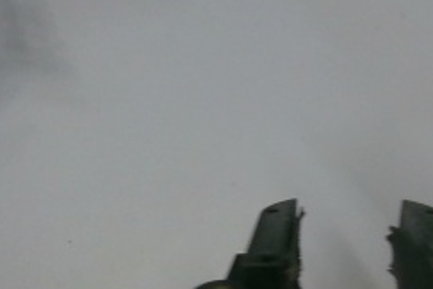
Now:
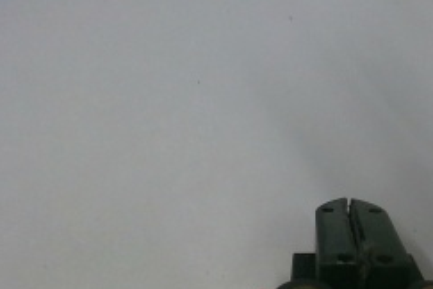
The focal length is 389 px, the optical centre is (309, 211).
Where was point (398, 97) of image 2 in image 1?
[381, 198]
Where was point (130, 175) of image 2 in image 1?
[174, 251]
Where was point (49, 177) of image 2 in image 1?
[111, 250]
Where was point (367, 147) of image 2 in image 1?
[357, 235]
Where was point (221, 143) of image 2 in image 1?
[245, 229]
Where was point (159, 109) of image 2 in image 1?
[199, 202]
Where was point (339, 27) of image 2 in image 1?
[337, 146]
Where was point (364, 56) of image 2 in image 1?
[356, 167]
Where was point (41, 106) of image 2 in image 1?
[111, 197]
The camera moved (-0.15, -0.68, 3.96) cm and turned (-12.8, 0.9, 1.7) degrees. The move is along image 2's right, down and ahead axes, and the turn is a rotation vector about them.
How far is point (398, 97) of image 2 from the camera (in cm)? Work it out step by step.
Same point in image 1: (381, 198)
Lens distortion: small
With the camera's turn undone = (381, 198) rotated by (12.8, -0.9, -1.7) degrees = (375, 107)
Parallax in x = 375 - 398 = -23 px
Pixels from centre = 375 - 309 = 66 px
Depth = (focal length * move right - pixels from centre * move ahead) / parallax = (389 * (-0.15) - 66 * 3.96) / (-23) = (-58.35 - 261.36) / (-23) = -319.71 / (-23) = 13.9 cm
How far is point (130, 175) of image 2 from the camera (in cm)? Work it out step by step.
Same point in image 1: (174, 251)
Lens distortion: small
With the camera's turn undone = (174, 251) rotated by (12.8, -0.9, -1.7) degrees = (167, 168)
Parallax in x = 167 - 130 = 37 px
Pixels from centre = 167 - 309 = -142 px
Depth = (focal length * move right - pixels from centre * move ahead) / parallax = (389 * (-0.15) - (-142) * 3.96) / 37 = (-58.35 - (-562.32)) / 37 = 503.97 / 37 = 13.6 cm
